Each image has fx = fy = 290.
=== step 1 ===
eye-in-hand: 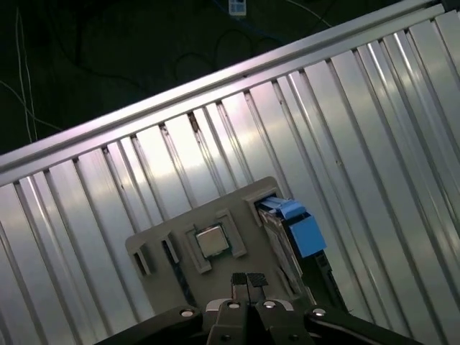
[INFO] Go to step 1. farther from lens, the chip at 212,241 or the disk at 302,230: the chip
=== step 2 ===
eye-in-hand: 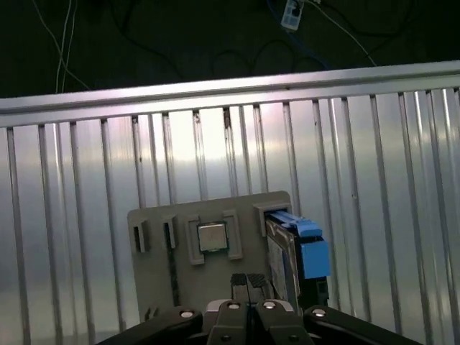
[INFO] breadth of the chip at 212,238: 32 millimetres
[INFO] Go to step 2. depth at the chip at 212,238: 347 millimetres
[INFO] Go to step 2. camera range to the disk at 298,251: 215 millimetres
